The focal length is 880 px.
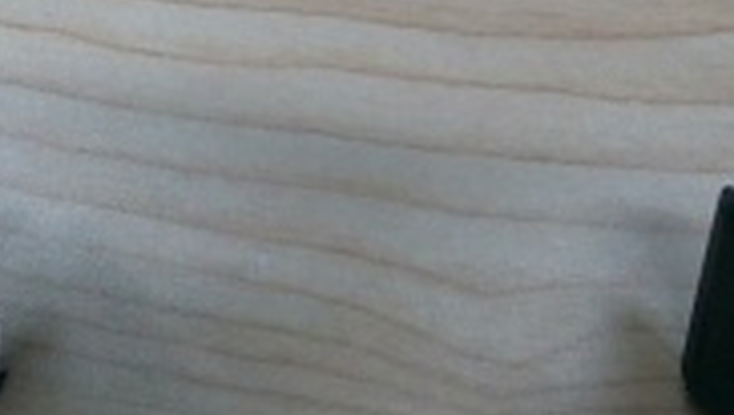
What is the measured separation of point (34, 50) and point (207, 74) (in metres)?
0.025

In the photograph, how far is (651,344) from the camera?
0.107m

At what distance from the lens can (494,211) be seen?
4.45 inches

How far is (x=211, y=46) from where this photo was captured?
0.394 feet

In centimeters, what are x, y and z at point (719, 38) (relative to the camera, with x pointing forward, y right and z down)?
(12.9, 4.9, -2.4)

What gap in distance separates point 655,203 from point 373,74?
0.040m

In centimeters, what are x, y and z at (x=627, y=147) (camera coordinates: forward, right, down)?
(11.9, 3.3, -0.8)

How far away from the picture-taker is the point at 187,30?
12.1 centimetres

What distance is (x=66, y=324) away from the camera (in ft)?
0.328

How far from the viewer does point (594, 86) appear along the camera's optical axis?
123mm

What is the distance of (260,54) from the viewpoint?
12.0 centimetres

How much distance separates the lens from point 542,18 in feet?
0.420

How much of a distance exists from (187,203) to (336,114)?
2.3 centimetres

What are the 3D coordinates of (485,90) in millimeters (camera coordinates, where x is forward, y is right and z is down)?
(121, 16, -16)

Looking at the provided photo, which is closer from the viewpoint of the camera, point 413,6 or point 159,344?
point 159,344

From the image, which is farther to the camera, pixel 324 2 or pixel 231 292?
pixel 324 2

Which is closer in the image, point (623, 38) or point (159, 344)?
point (159, 344)

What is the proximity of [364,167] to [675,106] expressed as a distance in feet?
0.142

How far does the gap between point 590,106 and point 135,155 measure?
6.1 centimetres

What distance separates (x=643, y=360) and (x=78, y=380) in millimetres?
65

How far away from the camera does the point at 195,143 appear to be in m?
0.113
